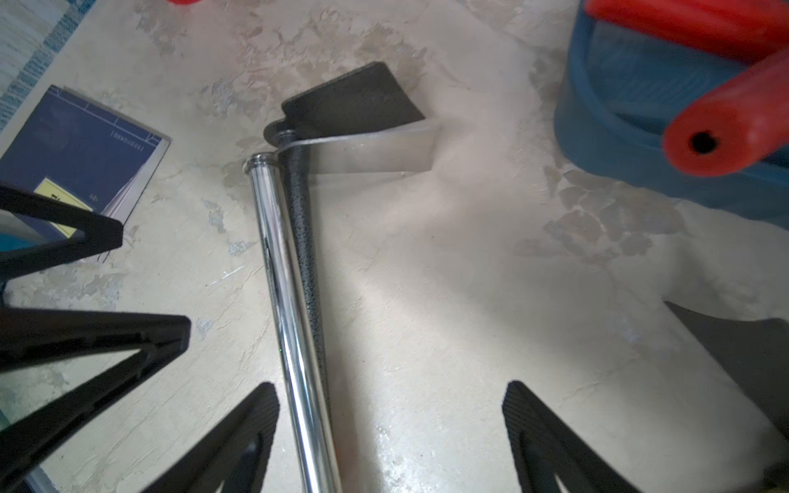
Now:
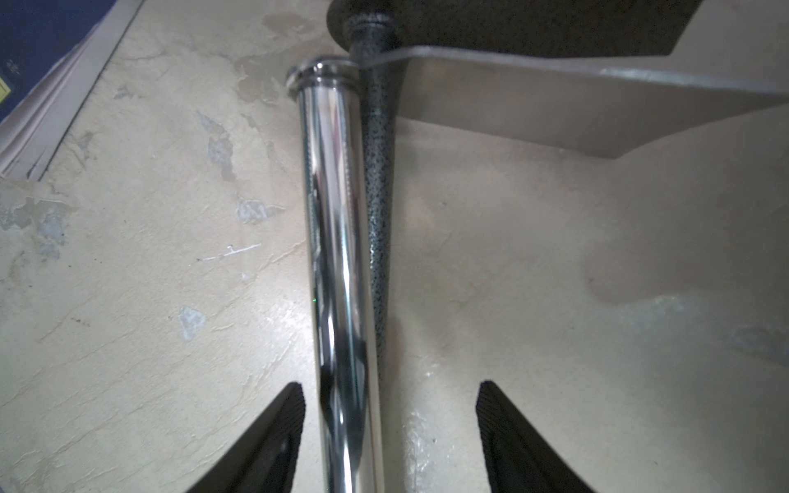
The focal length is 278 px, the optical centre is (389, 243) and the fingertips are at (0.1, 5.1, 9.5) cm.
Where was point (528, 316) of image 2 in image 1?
[403, 266]
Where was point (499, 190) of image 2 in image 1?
[374, 201]
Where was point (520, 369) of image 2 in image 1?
[405, 300]
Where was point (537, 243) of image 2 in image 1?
[400, 224]
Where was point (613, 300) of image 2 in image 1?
[447, 245]
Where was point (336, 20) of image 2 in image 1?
[268, 135]
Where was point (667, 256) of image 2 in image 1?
[468, 213]
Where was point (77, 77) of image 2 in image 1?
[130, 196]
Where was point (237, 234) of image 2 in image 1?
[229, 263]
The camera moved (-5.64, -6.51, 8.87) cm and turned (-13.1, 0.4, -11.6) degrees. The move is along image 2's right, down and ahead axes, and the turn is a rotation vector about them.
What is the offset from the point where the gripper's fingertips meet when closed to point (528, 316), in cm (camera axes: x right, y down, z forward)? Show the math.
Same point in image 1: (403, 266)
Lens distortion: small
Corrected for the turn = (403, 266) rotated by (13.1, -0.4, 11.6) degrees = (403, 205)
Parallax in x = 403 - 528 = -125 px
Pixels from centre = 403 - 389 = 14 px
Depth = (focal length * move right - pixels from centre * move ahead) / parallax = (278 * (-5.64) - 14 * 8.87) / (-125) = (-1567.92 - 124.18) / (-125) = -1692.1 / (-125) = 13.5 cm
Right of the camera: about 6.8 cm
Down from the camera: about 3.3 cm
From the fingertips = (right, down, depth) - fingertips = (6.8, 3.3, 13.5) - (0.1, 5.1, 9.5) = (6.7, -1.8, 4.0) cm
Would the fingertips close on that exact spot? no
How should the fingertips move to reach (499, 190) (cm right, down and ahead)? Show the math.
Same point in image 1: (374, 201)
Lens distortion: small
Corrected for the turn = (374, 201) rotated by (13.1, -0.4, 11.6) degrees = (387, 130)
Parallax in x = 387 - 499 = -112 px
Pixels from centre = 387 - 389 = -2 px
Depth = (focal length * move right - pixels from centre * move ahead) / parallax = (278 * (-5.64) - (-2) * 8.87) / (-112) = (-1567.92 - (-17.74)) / (-112) = -1550.18 / (-112) = 13.8 cm
Right of the camera = (x - centre x) * depth / focal length = (499 - 389) * 13.8 / 278 = 5.5 cm
Down from the camera = (y - centre y) * depth / focal length = (190 - 243) * 13.8 / 278 = -2.6 cm
From the fingertips = (right, down, depth) - fingertips = (5.5, -2.6, 13.8) - (0.1, 5.1, 9.5) = (5.4, -7.7, 4.3) cm
Would the fingertips close on that exact spot? no
